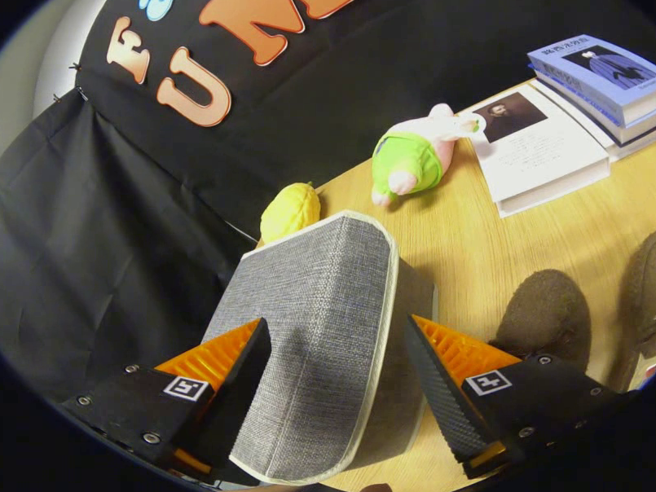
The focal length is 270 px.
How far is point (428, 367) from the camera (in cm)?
9.5
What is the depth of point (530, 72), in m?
0.43
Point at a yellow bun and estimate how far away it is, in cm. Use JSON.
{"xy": [291, 214], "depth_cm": 58.1}
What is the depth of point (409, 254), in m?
0.36
